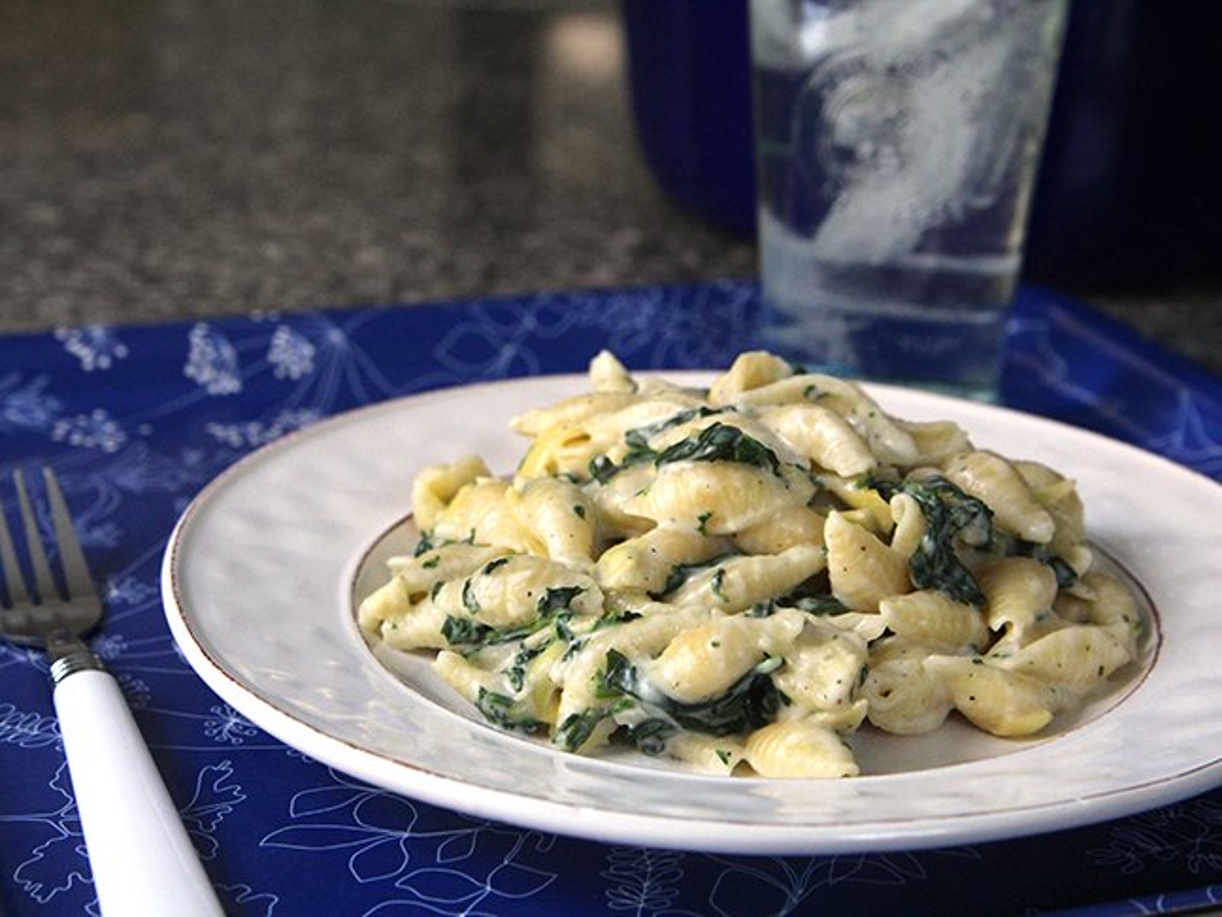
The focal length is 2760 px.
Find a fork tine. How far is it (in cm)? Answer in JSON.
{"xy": [66, 540], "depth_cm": 64.6}
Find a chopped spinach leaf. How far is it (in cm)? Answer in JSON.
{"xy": [702, 714], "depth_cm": 55.4}
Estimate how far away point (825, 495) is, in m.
0.614
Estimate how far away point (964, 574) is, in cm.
60.1
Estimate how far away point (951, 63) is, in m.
0.755
